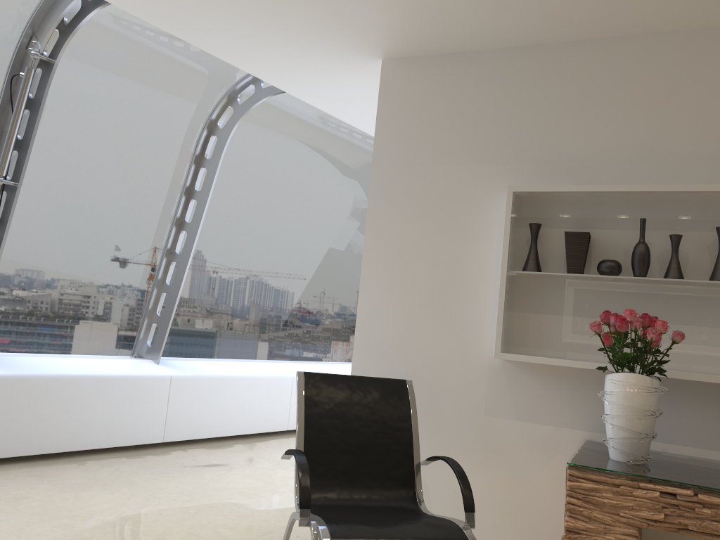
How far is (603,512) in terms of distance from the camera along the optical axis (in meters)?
2.41

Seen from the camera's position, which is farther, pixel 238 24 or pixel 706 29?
pixel 238 24

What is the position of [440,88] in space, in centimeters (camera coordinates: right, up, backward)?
(49, 110, -376)

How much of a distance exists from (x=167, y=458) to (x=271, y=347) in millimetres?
2176

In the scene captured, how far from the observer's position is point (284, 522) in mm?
3757

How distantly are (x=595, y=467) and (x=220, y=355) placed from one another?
4.72 meters

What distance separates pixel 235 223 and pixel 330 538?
425 centimetres

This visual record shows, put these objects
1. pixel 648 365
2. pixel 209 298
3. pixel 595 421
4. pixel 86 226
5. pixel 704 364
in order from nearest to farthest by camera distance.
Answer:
pixel 648 365, pixel 704 364, pixel 595 421, pixel 86 226, pixel 209 298

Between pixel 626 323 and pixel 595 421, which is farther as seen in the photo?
pixel 595 421

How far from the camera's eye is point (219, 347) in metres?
6.48

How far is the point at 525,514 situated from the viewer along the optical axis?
3.25 meters

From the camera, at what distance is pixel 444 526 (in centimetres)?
250

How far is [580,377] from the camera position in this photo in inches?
127

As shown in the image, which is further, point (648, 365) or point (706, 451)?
point (706, 451)

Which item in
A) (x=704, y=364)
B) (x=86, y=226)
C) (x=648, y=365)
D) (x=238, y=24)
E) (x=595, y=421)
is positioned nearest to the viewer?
(x=648, y=365)

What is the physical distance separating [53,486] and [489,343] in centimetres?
292

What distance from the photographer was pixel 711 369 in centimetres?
284

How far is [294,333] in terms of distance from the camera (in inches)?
286

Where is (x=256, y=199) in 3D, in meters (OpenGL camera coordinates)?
(-1.03, 0.71, -6.24)

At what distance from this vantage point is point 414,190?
12.3ft

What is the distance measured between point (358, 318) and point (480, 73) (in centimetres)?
162

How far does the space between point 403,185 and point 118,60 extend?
2.51 meters

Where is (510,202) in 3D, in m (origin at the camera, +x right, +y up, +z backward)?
(0.80, 0.36, -3.32)
